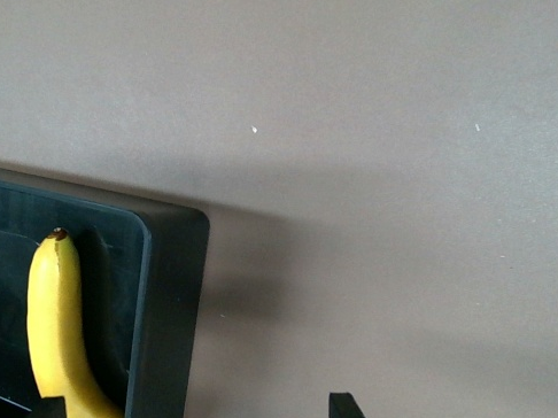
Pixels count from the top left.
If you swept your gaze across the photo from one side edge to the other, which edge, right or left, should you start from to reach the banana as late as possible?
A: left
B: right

B

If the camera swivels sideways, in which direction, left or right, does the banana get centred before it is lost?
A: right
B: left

B

